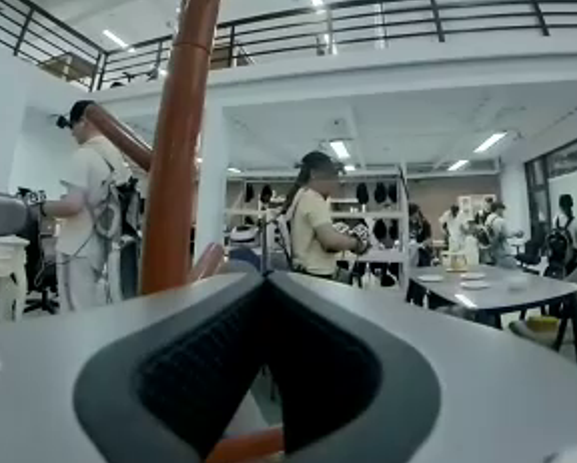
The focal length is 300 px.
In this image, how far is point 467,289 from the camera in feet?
4.827

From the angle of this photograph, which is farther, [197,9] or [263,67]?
[263,67]

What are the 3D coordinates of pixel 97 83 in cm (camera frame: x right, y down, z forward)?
(-306.3, -215.1, 384.9)

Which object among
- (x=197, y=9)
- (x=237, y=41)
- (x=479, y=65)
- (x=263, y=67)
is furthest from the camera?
(x=237, y=41)

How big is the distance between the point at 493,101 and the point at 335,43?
1.939 meters

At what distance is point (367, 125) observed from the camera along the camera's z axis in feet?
12.440

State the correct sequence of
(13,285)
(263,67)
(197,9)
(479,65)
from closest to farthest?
(197,9), (13,285), (479,65), (263,67)

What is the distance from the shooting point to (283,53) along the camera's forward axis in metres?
3.246

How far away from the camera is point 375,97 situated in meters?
2.841

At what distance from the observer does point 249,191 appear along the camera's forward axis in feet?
12.537

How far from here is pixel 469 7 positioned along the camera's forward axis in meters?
2.494

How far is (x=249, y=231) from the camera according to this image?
3.312 m

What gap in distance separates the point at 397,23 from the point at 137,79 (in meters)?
3.714

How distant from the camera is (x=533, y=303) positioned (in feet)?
3.730

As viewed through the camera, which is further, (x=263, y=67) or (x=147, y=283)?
(x=263, y=67)

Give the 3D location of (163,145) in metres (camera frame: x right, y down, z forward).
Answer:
(-0.087, -0.056, 0.194)

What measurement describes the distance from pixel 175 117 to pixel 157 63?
4.425 metres

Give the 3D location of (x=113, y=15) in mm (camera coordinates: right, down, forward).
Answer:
(-3419, -3891, 4204)

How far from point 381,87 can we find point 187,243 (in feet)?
9.875

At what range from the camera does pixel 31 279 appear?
6.674ft

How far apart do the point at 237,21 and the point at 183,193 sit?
4.115 metres

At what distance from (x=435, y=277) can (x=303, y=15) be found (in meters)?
3.365
